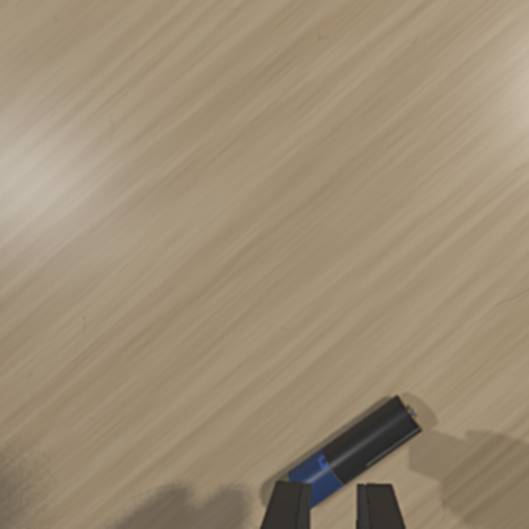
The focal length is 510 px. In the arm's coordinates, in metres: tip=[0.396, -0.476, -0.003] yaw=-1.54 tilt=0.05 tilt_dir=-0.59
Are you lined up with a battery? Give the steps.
Battery: at (357, 448)
Where the gripper would land: (329, 418)
Gap right in the image ≈ 0.009 m
Gap up in the image ≈ -0.004 m
Image right, in the arm's axes = (cos(yaw), sin(yaw)) = (cos(-1.54), sin(-1.54)) = (0.031, -1.000)
Image up, in the arm's axes = (-sin(yaw), cos(yaw)) = (1.000, 0.031)
Move = gap right · image right + gap up · image up = 0.009 · (0.031, -1.000) + (-0.004) · (1.000, 0.031) = (-0.004, -0.009) m
Target = tip + move = (0.396, -0.476) + (-0.004, -0.009) = (0.392, -0.485) m
Length of the move = √((-0.004)² + (-0.009)²) = 0.010 m
Lined up (within 0.02 m)? 0.010 < 0.02, so yes
